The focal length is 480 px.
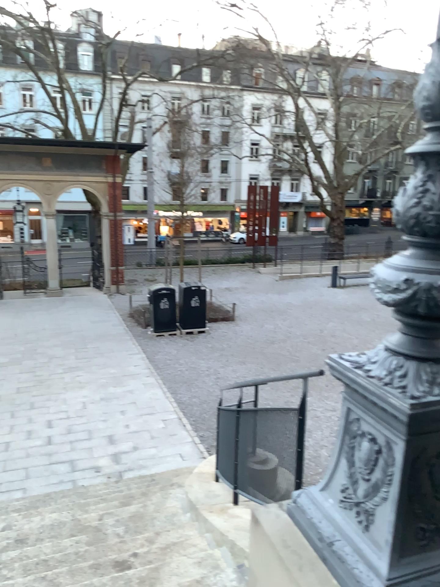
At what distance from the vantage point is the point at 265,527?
2.08m

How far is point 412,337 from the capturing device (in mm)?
1690

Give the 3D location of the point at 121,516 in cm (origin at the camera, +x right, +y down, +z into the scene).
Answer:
(-82, 192, 406)

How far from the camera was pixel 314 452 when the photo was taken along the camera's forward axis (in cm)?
290

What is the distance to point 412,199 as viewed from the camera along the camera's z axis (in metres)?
1.59

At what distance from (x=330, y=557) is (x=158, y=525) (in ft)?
7.23

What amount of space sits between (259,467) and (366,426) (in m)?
1.61

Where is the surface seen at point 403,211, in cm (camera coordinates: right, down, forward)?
(61, -25, 159)

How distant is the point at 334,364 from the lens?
1.90m

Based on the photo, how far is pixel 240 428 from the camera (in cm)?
361

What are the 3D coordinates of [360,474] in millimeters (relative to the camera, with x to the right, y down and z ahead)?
(528, 703, 1815)

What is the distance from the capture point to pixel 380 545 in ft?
5.38

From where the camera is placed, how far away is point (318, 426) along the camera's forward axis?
343 cm

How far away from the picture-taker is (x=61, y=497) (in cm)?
495

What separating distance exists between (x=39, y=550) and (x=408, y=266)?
3181mm
